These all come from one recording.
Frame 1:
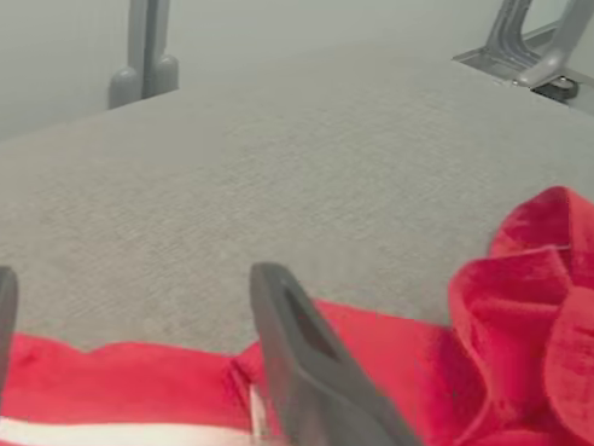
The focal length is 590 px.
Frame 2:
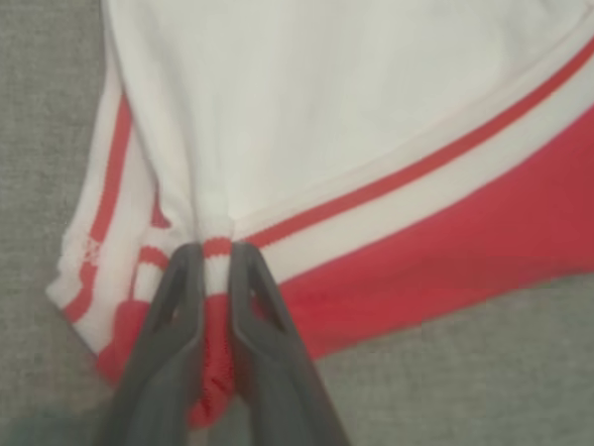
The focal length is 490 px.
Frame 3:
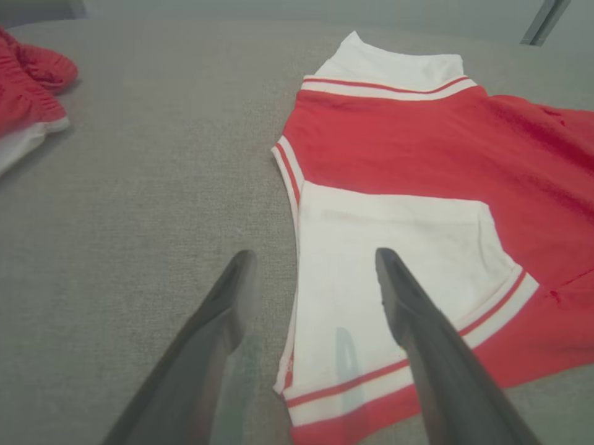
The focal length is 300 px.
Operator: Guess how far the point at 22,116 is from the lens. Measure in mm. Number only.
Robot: 202
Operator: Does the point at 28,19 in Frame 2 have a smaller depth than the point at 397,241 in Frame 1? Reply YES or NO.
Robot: YES.
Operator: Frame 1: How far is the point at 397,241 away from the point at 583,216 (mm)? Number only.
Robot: 86
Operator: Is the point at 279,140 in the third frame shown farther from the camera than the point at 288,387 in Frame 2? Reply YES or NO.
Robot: YES.
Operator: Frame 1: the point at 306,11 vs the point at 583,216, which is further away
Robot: point at 306,11
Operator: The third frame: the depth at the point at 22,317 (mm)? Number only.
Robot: 165
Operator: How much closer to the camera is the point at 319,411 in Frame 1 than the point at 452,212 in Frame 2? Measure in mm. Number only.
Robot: 47
